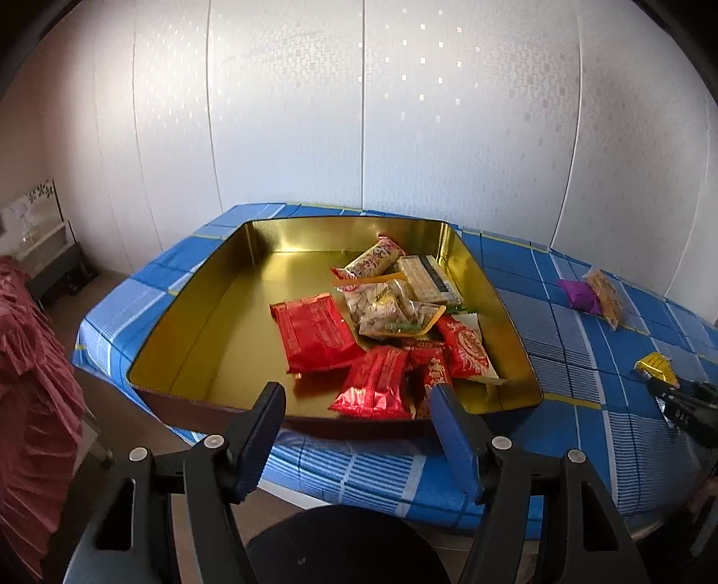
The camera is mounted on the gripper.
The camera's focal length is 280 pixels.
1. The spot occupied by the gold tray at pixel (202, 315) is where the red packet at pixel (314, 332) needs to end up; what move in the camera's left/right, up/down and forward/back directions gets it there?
Left: 124 mm, up: 13 mm and forward: 33 mm.
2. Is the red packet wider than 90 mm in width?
No.
